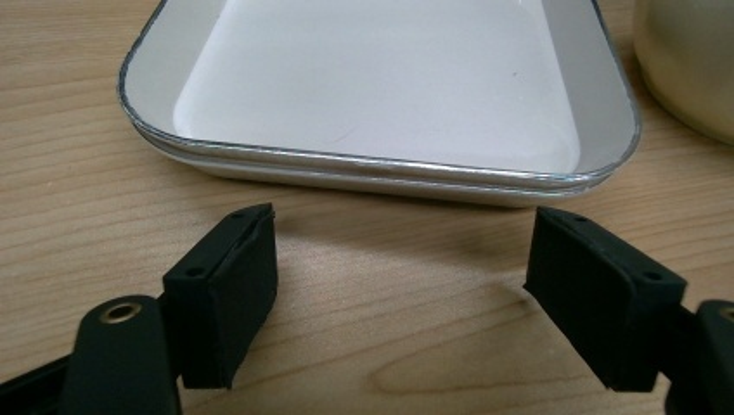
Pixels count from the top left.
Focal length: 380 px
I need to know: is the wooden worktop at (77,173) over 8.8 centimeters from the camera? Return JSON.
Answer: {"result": true}
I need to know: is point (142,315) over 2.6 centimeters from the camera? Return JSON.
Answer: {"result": true}
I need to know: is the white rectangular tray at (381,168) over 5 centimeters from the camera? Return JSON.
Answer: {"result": true}
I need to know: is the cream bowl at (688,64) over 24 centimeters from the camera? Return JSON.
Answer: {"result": false}
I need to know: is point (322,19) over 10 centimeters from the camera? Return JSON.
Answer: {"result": true}
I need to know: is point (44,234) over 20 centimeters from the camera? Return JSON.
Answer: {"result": false}
